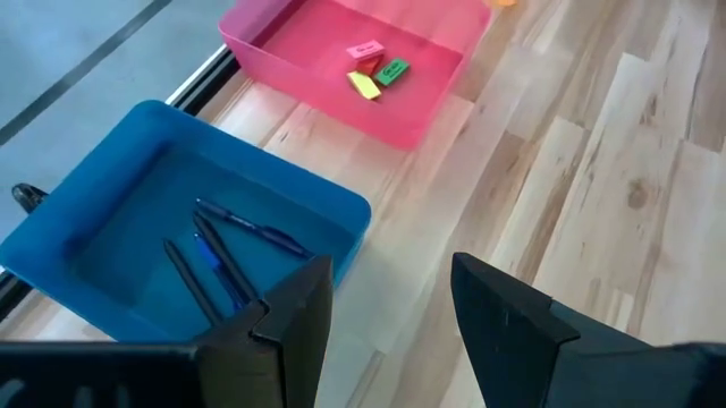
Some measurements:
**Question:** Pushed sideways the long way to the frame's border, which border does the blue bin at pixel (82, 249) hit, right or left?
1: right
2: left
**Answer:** 1: right

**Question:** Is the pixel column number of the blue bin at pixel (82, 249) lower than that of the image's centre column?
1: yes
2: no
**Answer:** 1: yes

